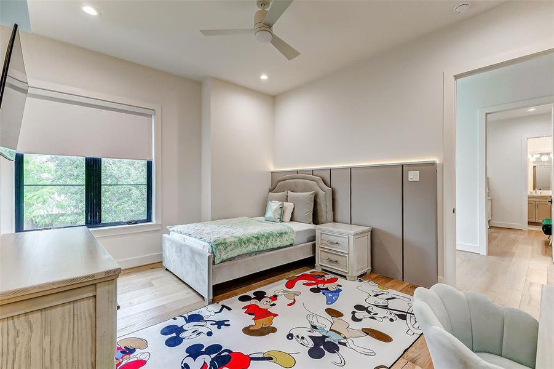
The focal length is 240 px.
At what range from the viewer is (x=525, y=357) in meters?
1.06

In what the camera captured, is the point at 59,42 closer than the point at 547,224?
Yes

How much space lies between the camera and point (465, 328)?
1180mm

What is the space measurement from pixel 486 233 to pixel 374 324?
3546 millimetres

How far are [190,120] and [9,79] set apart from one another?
3.41 metres

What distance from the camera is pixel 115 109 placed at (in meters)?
3.52

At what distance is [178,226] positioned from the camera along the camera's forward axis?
3.53m

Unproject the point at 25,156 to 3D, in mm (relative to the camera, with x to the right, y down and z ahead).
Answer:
(-3034, -338, 2949)

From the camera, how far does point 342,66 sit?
3828 millimetres

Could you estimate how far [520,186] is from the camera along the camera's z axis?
6.33 m

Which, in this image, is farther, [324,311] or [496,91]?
[496,91]

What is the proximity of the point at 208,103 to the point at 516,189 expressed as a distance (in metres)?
7.94

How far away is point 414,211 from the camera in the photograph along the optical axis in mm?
3029

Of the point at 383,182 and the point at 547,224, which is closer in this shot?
the point at 383,182

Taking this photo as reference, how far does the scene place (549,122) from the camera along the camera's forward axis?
590cm

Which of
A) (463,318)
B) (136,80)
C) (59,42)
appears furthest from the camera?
(136,80)

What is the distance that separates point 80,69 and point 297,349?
13.6ft

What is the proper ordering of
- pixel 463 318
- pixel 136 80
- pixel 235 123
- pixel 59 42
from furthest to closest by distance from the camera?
pixel 235 123
pixel 136 80
pixel 59 42
pixel 463 318

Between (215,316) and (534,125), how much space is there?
8.36 meters

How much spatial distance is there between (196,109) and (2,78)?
3.61 meters

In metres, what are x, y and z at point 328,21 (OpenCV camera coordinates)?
(0.58, -1.82, 2.74)

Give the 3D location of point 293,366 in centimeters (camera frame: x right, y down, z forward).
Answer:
(11, 124, 166)

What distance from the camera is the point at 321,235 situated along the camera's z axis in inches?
136
